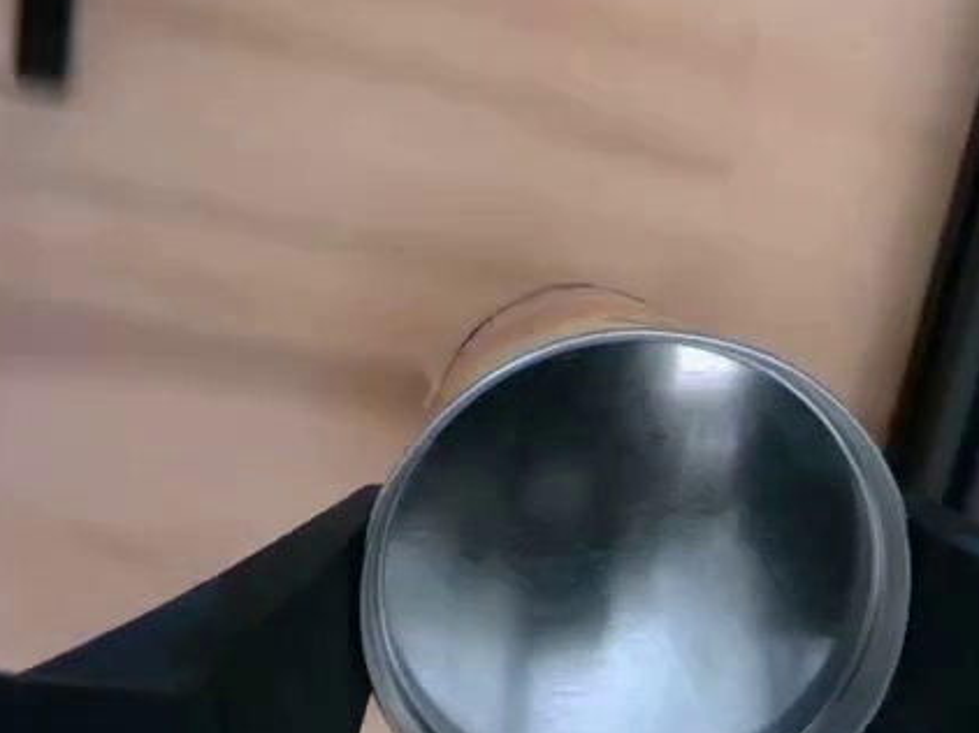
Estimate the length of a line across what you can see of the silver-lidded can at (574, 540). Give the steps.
Real size ≈ 6.4 cm
Edges: (368, 539), (906, 543)
Size in pixels = √((906 - 368)² + (543 - 539)²) = 538 px
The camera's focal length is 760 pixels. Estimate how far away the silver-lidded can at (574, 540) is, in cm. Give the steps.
Distance = focal length × real size / size in pixels = 760 × 6.4 / 538 = 9.0 cm
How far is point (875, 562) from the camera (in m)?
0.092
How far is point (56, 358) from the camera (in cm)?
18.2
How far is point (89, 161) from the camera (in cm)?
17.5
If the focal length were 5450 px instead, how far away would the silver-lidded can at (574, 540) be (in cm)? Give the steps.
Distance = focal length × real size / size in pixels = 5450 × 6.4 / 538 = 64.8 cm
